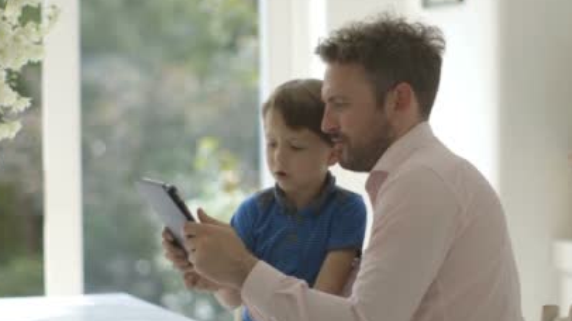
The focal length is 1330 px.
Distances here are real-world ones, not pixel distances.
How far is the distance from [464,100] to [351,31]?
2296 mm

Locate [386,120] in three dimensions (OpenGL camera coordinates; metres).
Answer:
(0.16, 0.06, -2.13)

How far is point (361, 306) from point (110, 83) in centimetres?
357

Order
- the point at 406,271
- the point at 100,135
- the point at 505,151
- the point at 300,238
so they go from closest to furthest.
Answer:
1. the point at 406,271
2. the point at 300,238
3. the point at 505,151
4. the point at 100,135

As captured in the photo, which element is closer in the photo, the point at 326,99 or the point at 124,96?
the point at 326,99

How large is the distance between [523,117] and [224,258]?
2353 millimetres

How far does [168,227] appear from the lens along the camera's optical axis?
2.33m

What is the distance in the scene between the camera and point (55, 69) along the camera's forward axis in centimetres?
445

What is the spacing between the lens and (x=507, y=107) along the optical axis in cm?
417

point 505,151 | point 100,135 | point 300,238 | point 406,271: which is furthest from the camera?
point 100,135

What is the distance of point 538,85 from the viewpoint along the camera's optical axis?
4.19 metres

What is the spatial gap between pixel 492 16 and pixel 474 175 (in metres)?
2.22

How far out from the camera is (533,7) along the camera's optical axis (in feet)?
13.7

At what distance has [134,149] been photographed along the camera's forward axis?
17.8 feet

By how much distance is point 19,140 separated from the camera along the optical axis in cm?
447

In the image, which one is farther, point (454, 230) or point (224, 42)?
point (224, 42)

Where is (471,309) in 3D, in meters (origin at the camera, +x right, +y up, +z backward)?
(0.28, -0.23, -2.03)

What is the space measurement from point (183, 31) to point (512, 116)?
175 centimetres

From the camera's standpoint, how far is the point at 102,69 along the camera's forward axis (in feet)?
17.2

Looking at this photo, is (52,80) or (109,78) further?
(109,78)

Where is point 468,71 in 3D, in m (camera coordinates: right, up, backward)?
(0.60, 0.29, -4.35)

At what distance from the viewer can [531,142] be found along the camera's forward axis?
165 inches

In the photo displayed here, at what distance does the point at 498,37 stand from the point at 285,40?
99 centimetres
